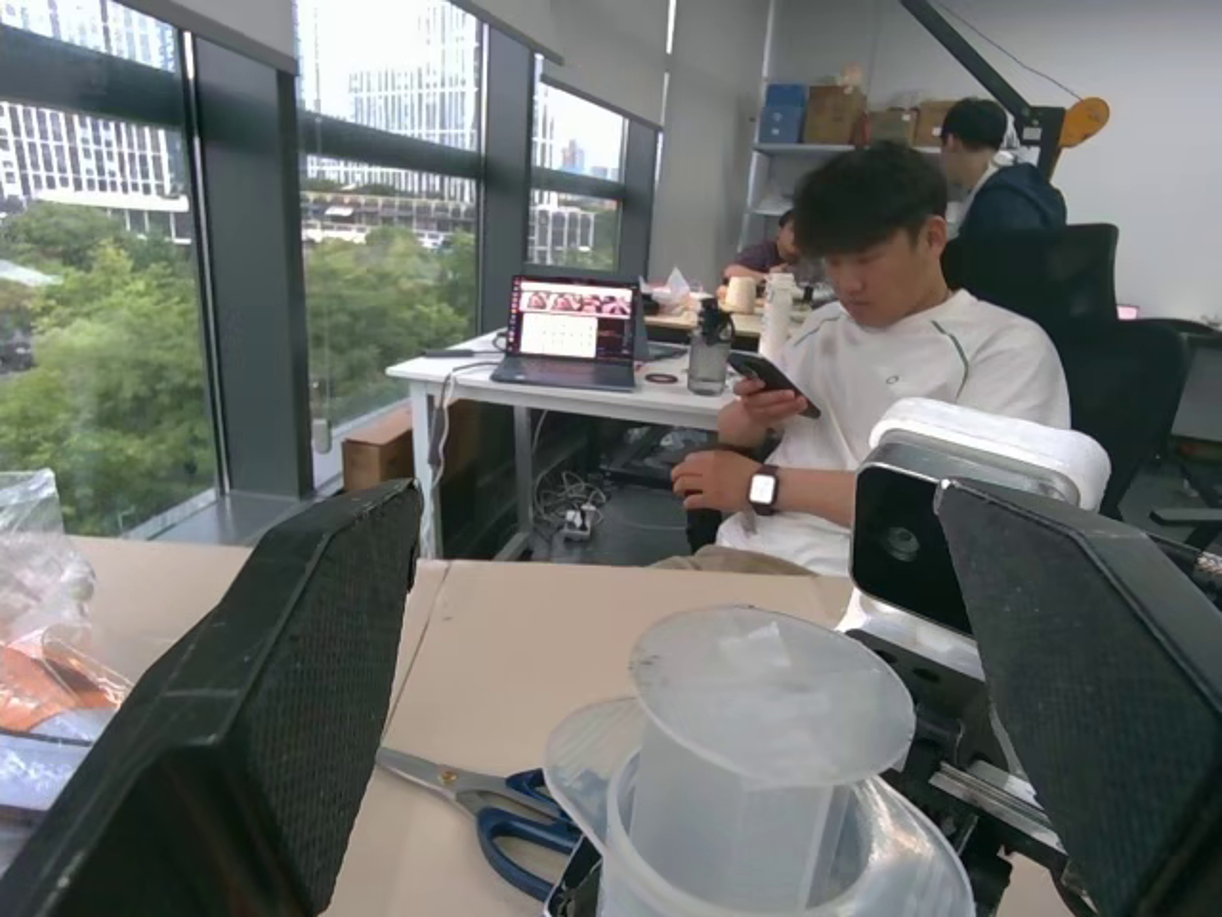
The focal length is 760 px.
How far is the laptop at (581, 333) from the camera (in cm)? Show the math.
Actual span ≈ 25.8 cm
Edges: (509, 329), (633, 337)
Apparent span = √((633 - 509)² + (337 - 329)²) = 124 px
Depth = focal length · actual span / apparent span = 760 · 25.8 / 124 = 158.1 cm
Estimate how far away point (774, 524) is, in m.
1.018
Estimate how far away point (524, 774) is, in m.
0.396
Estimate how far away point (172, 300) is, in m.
1.208
